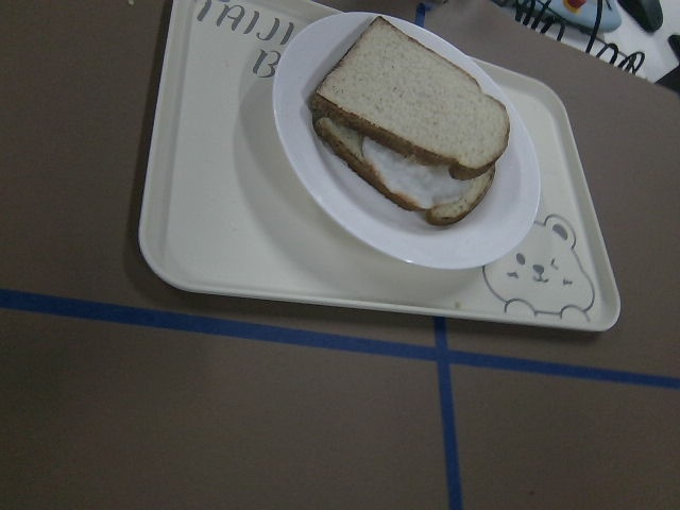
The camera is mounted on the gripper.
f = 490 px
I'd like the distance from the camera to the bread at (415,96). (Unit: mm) 367 mm.
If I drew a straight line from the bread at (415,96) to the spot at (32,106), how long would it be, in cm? 25.4 cm.
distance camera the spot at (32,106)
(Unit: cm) 30.0 cm.
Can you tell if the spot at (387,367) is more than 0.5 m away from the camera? No.
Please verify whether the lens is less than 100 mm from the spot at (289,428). No.
